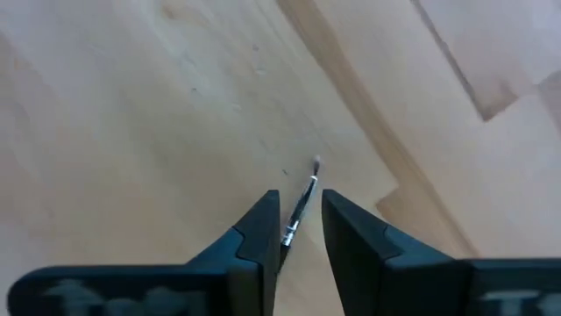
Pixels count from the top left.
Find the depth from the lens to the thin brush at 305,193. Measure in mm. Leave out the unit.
123
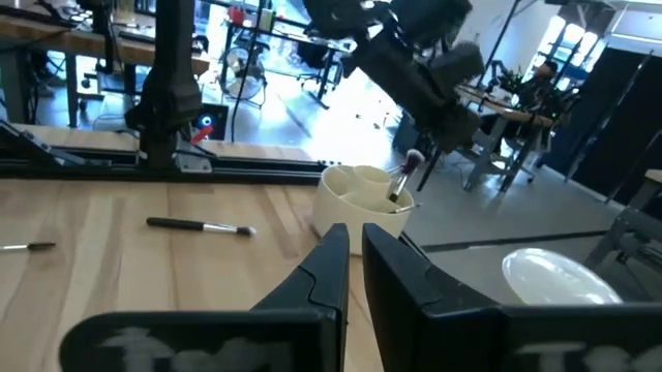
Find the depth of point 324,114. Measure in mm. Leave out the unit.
4084
